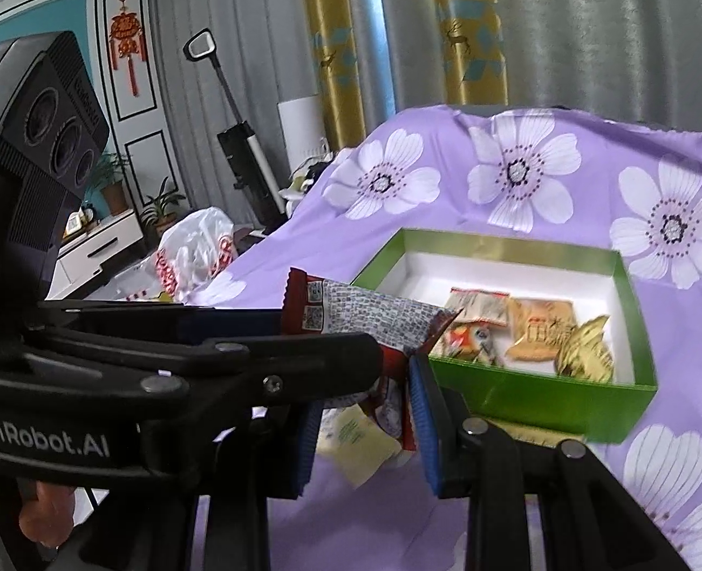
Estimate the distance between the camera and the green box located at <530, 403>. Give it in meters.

0.194 m

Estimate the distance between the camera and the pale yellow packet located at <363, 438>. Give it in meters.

0.226 m

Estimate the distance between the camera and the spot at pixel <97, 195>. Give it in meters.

1.648 m

